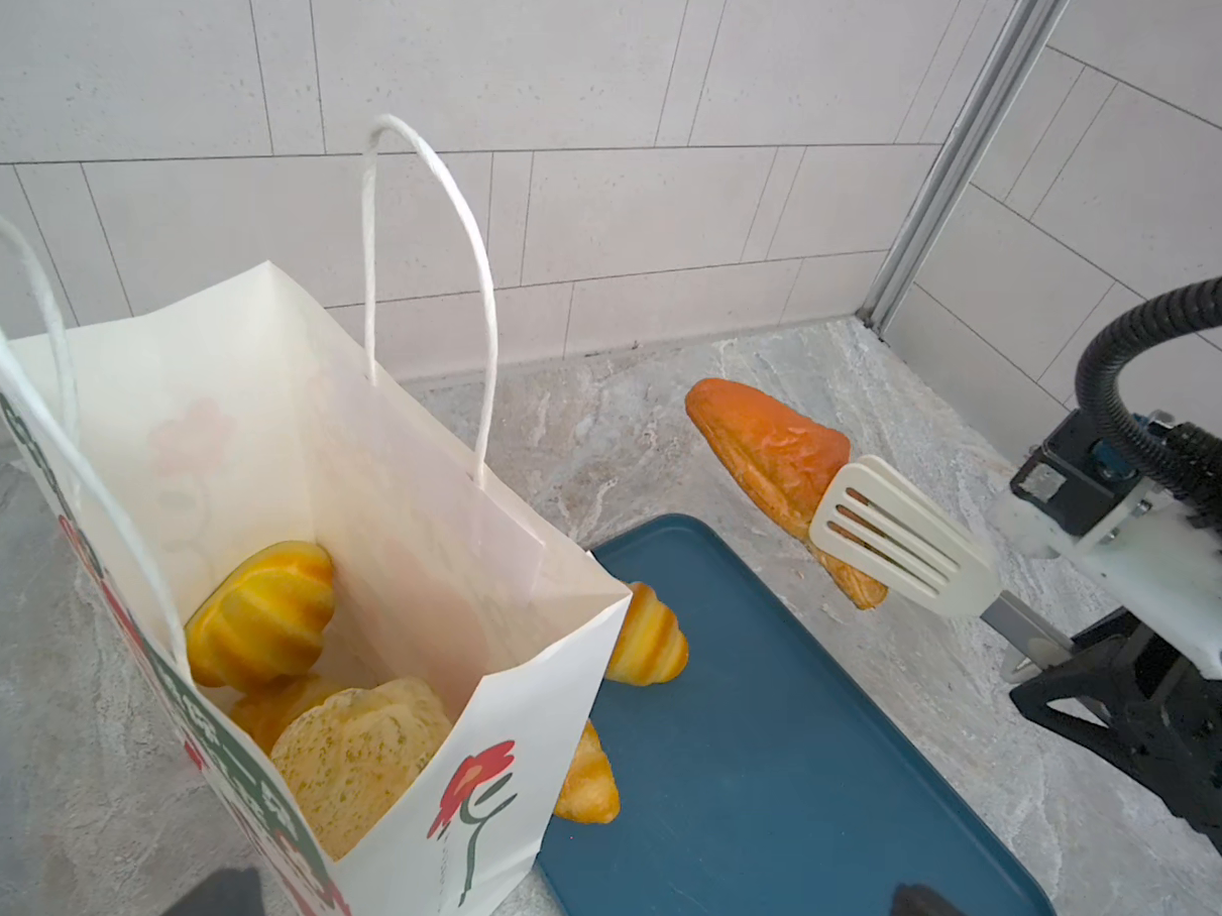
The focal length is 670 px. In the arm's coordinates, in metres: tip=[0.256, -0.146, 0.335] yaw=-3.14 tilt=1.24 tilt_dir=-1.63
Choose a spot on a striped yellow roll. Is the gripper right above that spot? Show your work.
Striped yellow roll: at (260, 615)
Going straight down, the gripper lands: below the picture
Offset right in the picture ≈ -0.134 m
Offset up in the picture ≈ 0.193 m
Picture right, in the arm's axes = (cos(yaw), sin(yaw)) = (cos(-3.14), sin(-3.14)) = (-1.000, -0.002)
Picture up, in the arm's axes = (-sin(yaw), cos(yaw)) = (0.002, -1.000)
Move = offset right * picture right + offset up * picture up = -0.134 * (-1.000, -0.002) + 0.193 * (0.002, -1.000) = (0.134, -0.193) m
Goal = tip + move = (0.256, -0.146) + (0.134, -0.193) = (0.390, -0.339) m
Length of the move = sqrt(0.134^2 + (-0.193)^2) = 0.235 m
Lined up (within 0.02 m)? 0.235 >= 0.02, so no
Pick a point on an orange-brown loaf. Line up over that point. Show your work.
Orange-brown loaf: at (768, 447)
Going straight down, the gripper lands: below the picture
Offset right in the picture ≈ 0.127 m
Offset up in the picture ≈ 0.246 m
Picture right, in the arm's axes = (cos(yaw), sin(yaw)) = (cos(-3.14), sin(-3.14)) = (-1.000, -0.002)
Picture up, in the arm's axes = (-sin(yaw), cos(yaw)) = (0.002, -1.000)
Move = offset right * picture right + offset up * picture up = 0.127 * (-1.000, -0.002) + 0.246 * (0.002, -1.000) = (-0.127, -0.246) m
Goal = tip + move = (0.256, -0.146) + (-0.127, -0.246) = (0.129, -0.392) m
Length of the move = sqrt((-0.127)^2 + (-0.246)^2) = 0.277 m
Lined up already (within 0.02 m)? 0.277 >= 0.02, so no
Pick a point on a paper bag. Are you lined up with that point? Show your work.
Paper bag: at (533, 709)
Going straight down, the gripper lands: below the picture
Offset right in the picture ≈ 0.003 m
Offset up in the picture ≈ 0.080 m
Picture right, in the arm's axes = (cos(yaw), sin(yaw)) = (cos(-3.14), sin(-3.14)) = (-1.000, -0.002)
Picture up, in the arm's axes = (-sin(yaw), cos(yaw)) = (0.002, -1.000)
Move = offset right * picture right + offset up * picture up = 0.003 * (-1.000, -0.002) + 0.080 * (0.002, -1.000) = (-0.003, -0.080) m
Goal = tip + move = (0.256, -0.146) + (-0.003, -0.080) = (0.253, -0.226) m
Length of the move = sqrt((-0.003)^2 + (-0.080)^2) = 0.080 m
Lined up (within 0.02 m)? 0.080 >= 0.02, so no
